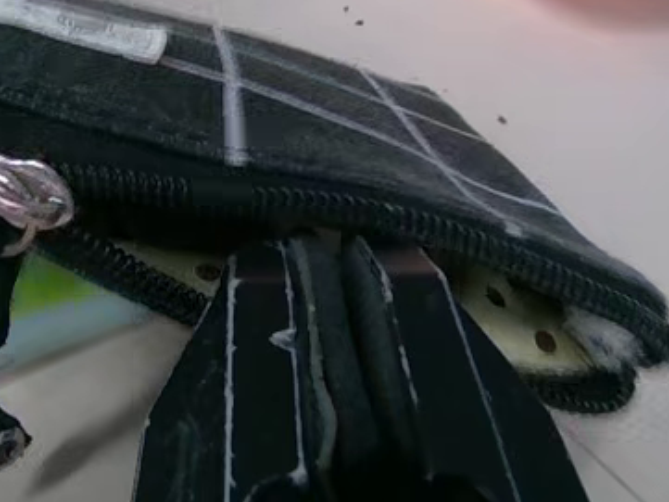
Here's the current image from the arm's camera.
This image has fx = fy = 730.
Query: Please compare pixel x=343, y=404 and pixel x=228, y=138 and say which is nearer to the camera.
Result: pixel x=343, y=404
Query: Is pixel x=334, y=193 out past 0.04 meters from the camera?
Result: yes
Query: Please determine how far apart pixel x=343, y=404 and pixel x=67, y=112 are. Measure in m.
Result: 0.048
Query: Please give distance of pixel x=117, y=132 from pixel x=138, y=202. Measure in m.
Result: 0.009
